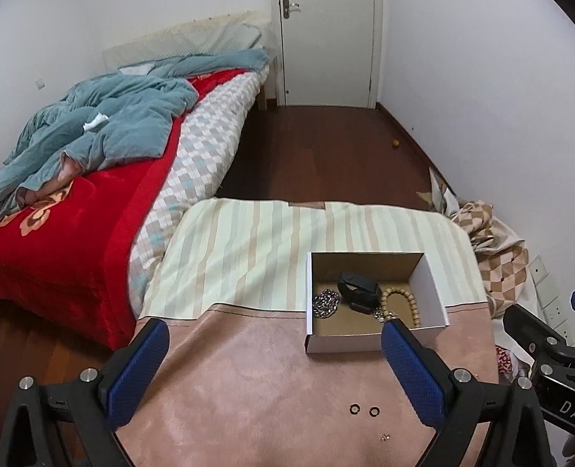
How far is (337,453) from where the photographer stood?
221 mm

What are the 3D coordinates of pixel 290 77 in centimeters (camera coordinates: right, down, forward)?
(4.2, -139.0, 200.4)

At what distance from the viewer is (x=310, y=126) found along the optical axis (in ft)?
6.083

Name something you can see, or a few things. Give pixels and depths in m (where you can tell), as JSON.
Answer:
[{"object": "striped cloth", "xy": [255, 249], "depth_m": 0.434}, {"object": "wooden bead bracelet", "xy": [411, 300]}, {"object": "black watch", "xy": [358, 290], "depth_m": 0.334}, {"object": "small stud", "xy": [386, 437], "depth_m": 0.229}, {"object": "silver chain", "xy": [327, 303]}, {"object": "white cardboard box", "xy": [356, 343], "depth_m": 0.288}]

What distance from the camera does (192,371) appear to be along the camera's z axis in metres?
0.292

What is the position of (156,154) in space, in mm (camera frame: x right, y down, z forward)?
(-336, -209, 586)

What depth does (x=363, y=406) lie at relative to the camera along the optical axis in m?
0.262

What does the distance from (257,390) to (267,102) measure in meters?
2.371

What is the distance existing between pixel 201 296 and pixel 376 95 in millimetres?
2436

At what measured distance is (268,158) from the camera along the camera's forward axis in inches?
59.66

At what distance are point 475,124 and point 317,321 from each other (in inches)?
47.03

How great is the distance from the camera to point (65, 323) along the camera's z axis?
1.531 feet

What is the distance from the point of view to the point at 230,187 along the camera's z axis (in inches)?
51.75

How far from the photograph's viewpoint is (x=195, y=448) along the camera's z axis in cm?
22.0

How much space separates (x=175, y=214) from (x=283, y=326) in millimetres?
318

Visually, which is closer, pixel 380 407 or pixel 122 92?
pixel 380 407
